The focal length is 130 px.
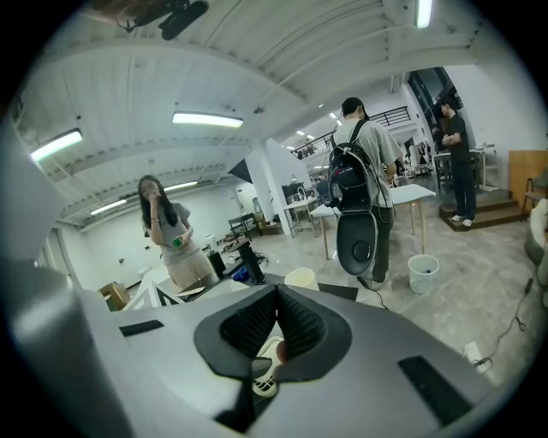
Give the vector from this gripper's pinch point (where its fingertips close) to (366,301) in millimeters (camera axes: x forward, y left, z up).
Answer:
(879, -860, -724)

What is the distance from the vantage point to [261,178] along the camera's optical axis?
13.771 feet

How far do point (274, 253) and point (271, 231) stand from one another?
58.13 inches

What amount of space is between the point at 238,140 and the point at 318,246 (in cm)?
339.3

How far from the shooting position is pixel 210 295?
22.28 inches

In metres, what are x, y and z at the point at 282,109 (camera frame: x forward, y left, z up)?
(2.341, -0.124, 2.474)

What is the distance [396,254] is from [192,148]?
4.213m

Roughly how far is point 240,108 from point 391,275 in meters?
3.493

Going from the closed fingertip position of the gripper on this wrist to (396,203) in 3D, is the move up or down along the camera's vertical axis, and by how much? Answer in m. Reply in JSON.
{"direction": "up", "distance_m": 0.229}

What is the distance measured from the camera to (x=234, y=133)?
109.79 inches

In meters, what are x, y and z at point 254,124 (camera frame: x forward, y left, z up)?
(2.683, 0.545, 2.329)

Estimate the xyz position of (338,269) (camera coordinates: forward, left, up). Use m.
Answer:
(1.602, -0.829, -0.664)

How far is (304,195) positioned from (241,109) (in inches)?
91.47

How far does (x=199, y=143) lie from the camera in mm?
2427

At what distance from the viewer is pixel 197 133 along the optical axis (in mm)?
2170

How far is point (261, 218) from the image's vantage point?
4605 mm

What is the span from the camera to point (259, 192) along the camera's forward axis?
4.264 metres

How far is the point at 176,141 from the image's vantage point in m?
2.047

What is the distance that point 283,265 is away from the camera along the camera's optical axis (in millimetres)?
2232

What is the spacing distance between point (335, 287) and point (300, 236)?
9.578 ft
